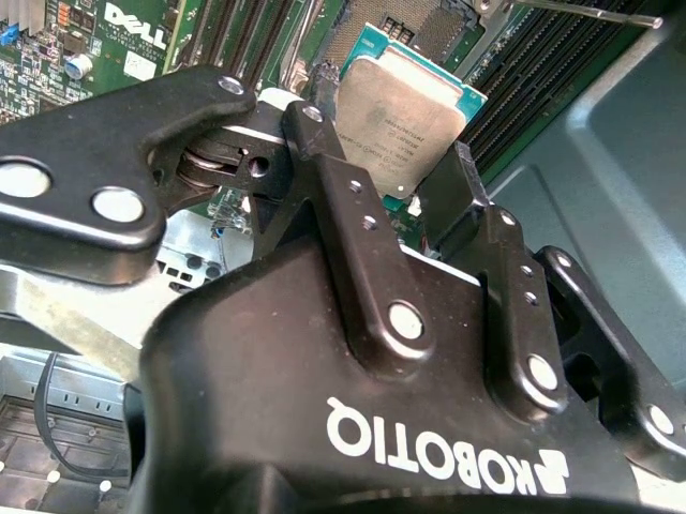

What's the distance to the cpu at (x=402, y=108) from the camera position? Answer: 126 mm
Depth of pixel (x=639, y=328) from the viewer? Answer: 139 mm
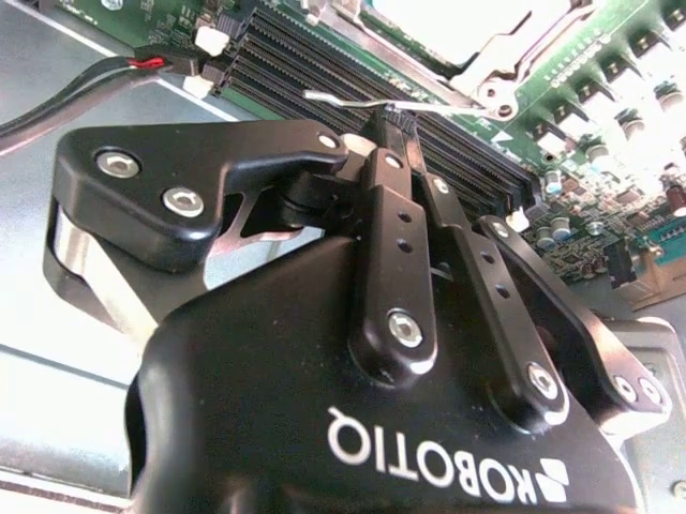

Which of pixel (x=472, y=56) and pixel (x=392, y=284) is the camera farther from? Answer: pixel (x=472, y=56)
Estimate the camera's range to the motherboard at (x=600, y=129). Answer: 163 mm
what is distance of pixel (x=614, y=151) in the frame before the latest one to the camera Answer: 179 mm
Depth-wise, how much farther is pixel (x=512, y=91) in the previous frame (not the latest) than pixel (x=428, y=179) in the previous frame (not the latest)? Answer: 56 mm
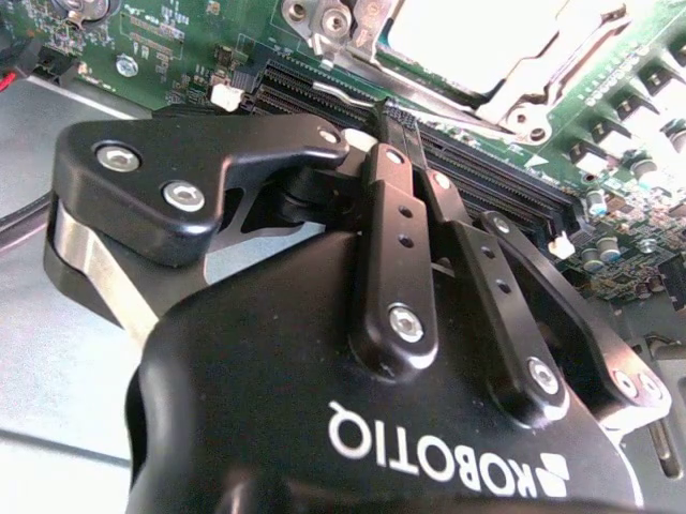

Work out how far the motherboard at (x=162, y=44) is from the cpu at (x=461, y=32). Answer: 102 mm
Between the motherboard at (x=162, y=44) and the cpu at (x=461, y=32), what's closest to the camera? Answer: the cpu
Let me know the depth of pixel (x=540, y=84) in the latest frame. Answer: 136 mm
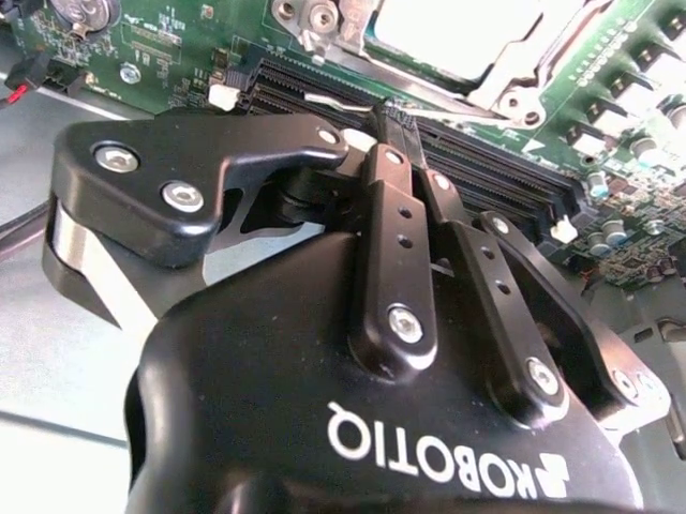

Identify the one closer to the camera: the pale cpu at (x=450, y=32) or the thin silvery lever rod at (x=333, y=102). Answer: the pale cpu
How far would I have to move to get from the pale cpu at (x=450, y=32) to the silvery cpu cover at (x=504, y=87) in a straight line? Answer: 27 mm
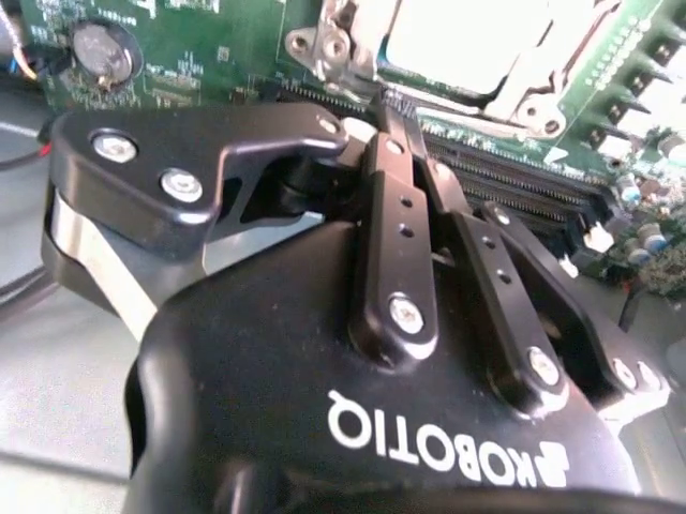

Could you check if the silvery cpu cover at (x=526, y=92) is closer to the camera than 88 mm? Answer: no
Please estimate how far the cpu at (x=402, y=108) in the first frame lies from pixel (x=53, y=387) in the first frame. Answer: 262 mm
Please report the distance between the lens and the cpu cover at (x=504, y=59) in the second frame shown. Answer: 144 mm
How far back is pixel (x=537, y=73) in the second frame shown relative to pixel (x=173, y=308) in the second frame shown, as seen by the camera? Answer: 86 mm
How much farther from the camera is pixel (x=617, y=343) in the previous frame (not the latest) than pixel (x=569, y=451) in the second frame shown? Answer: 26 mm
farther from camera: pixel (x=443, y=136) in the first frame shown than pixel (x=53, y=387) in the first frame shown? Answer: no
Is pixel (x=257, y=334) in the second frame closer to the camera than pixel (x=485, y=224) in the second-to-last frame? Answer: yes
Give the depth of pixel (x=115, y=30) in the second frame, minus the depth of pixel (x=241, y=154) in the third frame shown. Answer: 81 mm
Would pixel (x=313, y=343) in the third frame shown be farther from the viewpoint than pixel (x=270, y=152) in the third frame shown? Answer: no
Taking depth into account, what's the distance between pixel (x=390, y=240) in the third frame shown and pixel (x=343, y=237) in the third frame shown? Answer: 10 mm
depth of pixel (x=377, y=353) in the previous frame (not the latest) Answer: 60 mm
